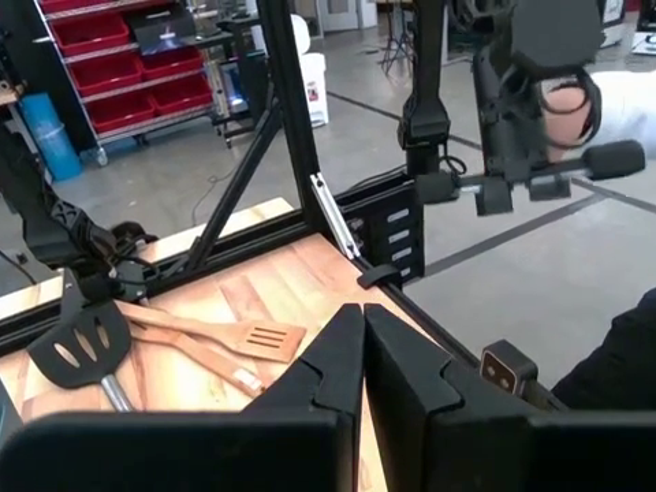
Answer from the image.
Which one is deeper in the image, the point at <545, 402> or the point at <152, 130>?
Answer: point at <152, 130>
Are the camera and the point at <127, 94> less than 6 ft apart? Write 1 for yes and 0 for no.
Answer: 0
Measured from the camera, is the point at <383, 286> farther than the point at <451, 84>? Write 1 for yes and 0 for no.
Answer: 0
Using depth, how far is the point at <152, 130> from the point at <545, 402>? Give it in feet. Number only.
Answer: 16.0
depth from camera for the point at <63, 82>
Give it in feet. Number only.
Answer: 13.1
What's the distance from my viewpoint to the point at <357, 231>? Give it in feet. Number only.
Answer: 2.7
